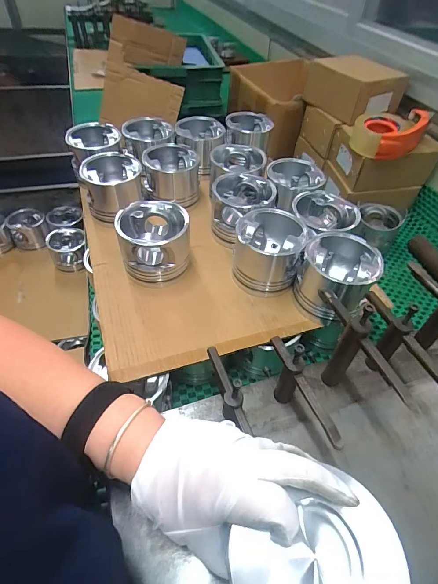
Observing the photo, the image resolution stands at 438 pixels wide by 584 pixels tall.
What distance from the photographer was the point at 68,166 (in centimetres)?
115.3

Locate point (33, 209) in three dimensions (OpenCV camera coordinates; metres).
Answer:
(-0.618, -0.275, 1.105)

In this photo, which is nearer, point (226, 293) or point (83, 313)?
point (226, 293)

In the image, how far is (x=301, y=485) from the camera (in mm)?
229

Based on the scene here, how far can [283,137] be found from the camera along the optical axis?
1047 mm

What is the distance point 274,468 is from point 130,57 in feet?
3.606

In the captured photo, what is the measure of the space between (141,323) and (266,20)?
5.472ft

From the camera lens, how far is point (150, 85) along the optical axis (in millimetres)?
903

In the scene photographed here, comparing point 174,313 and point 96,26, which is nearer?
point 174,313

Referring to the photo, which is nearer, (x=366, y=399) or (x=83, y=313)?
(x=366, y=399)

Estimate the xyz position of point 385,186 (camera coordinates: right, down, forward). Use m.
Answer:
(0.409, -0.260, 0.814)

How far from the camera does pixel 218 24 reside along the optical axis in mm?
1713

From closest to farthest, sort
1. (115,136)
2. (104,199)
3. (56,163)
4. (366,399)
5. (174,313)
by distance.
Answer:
(366,399), (174,313), (104,199), (115,136), (56,163)

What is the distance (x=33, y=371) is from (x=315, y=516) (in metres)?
0.247

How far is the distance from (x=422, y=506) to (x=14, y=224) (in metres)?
1.232

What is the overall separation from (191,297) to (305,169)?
0.367 m

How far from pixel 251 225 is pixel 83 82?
5.031 feet

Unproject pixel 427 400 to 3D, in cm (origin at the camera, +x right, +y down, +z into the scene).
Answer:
(24.5, 12.7, 39.0)

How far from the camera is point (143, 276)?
1.793 ft

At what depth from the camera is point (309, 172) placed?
664 millimetres

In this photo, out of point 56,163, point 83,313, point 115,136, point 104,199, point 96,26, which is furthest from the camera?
point 96,26

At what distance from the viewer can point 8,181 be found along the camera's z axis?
3.639 ft

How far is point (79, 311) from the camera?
41.27 inches
